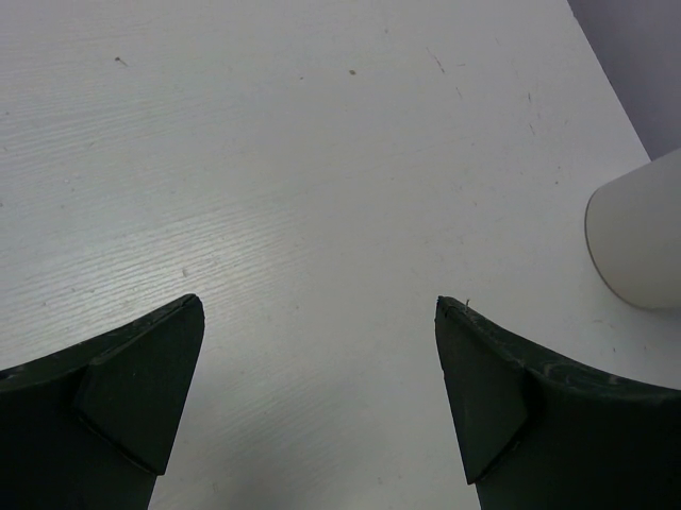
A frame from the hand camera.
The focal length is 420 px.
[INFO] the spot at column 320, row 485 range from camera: 31.1 cm
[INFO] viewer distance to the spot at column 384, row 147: 40.2 cm
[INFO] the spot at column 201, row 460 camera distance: 28.6 cm
